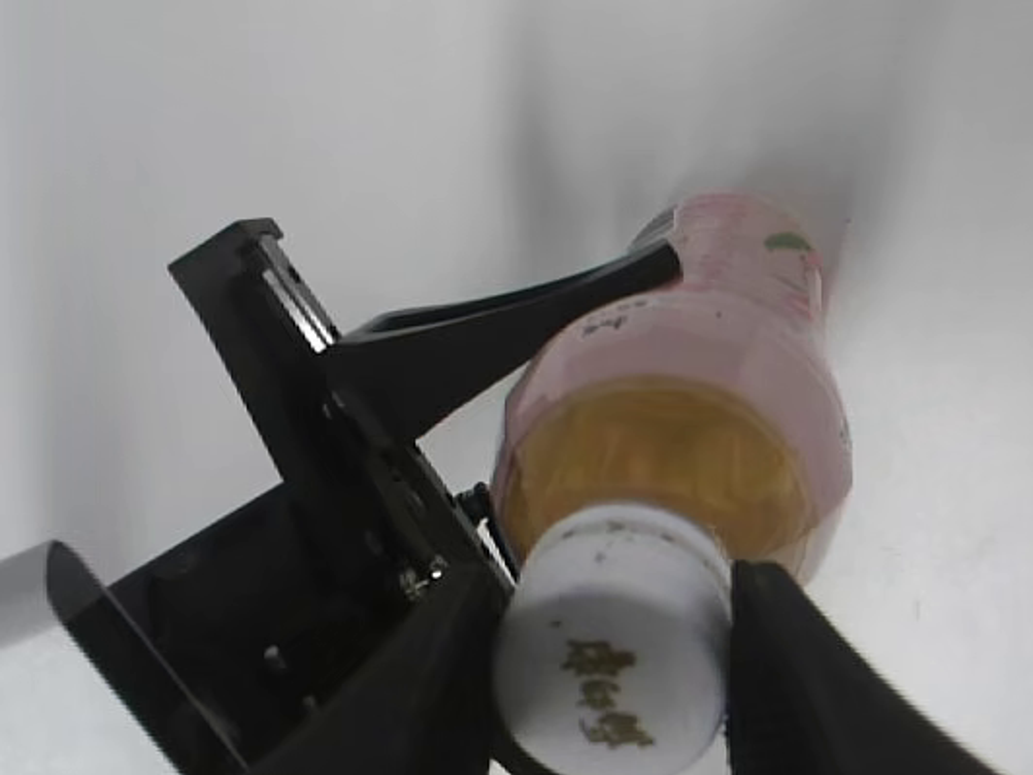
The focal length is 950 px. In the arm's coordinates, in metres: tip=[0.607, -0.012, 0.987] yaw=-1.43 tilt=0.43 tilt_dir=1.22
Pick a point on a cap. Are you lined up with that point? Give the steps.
Cap: at (612, 671)
Where the gripper would land: (617, 631)
Offset right in the image ≈ 0.003 m
Offset up in the image ≈ 0.000 m
Image right, in the arm's axes = (cos(yaw), sin(yaw)) = (cos(-1.43), sin(-1.43)) = (0.140, -0.990)
Image up, in the arm's axes = (-sin(yaw), cos(yaw)) = (0.990, 0.140)
Move = offset right · image right + offset up · image up = 0.003 · (0.140, -0.990) + 0.000 · (0.990, 0.140) = (0.000, -0.003) m
Goal = tip + move = (0.607, -0.012) + (0.000, -0.003) = (0.607, -0.015) m
Distance to move = √(0.000² + (-0.003)²) = 0.003 m
Lined up (within 0.02 m)? 0.003 < 0.02, so yes
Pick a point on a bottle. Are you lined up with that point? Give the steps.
Bottle: at (680, 416)
Where the gripper would land: (617, 631)
Offset right in the image ≈ -0.001 m
Offset up in the image ≈ 0.022 m
Image right, in the arm's axes = (cos(yaw), sin(yaw)) = (cos(-1.43), sin(-1.43)) = (0.140, -0.990)
Image up, in the arm's axes = (-sin(yaw), cos(yaw)) = (0.990, 0.140)
Move = offset right · image right + offset up · image up = -0.001 · (0.140, -0.990) + 0.022 · (0.990, 0.140) = (0.022, 0.004) m
Goal = tip + move = (0.607, -0.012) + (0.022, 0.004) = (0.629, -0.008) m
Distance to move = √(0.022² + 0.004²) = 0.022 m
Lined up (within 0.02 m)? 0.022 ≥ 0.02, so no
